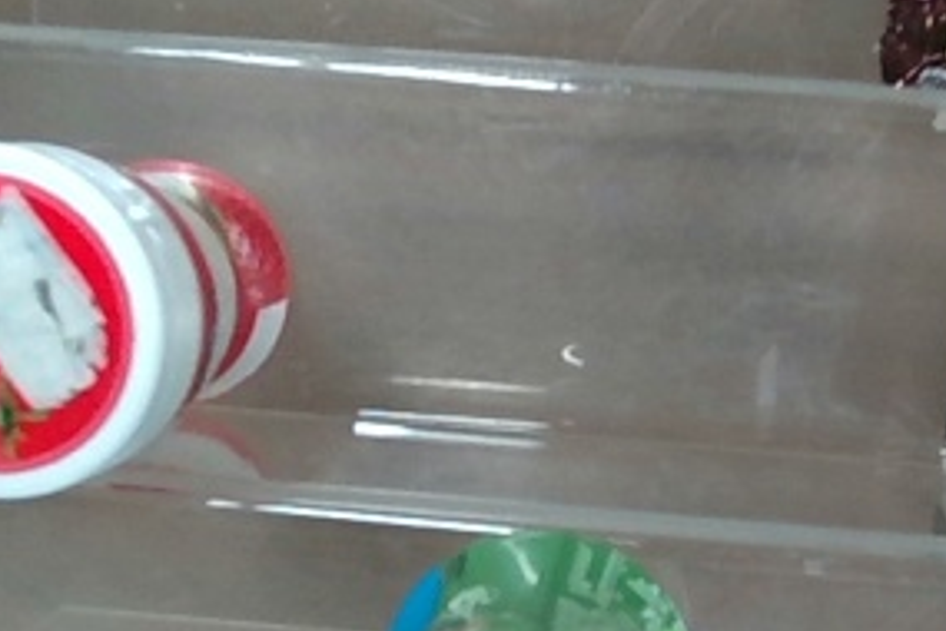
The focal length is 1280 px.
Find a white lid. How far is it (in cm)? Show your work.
Location: (8, 297)
Endpoints: (8, 144), (8, 496)
Size in pixels = 496 - 144 = 352 px
True size ≈ 5.3 cm
Depth = focal length · true size / size in pixels = 1280 · 5.3 / 352 = 19.3 cm
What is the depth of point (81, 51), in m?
0.35
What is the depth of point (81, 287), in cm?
18.9
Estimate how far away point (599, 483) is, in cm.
34.9
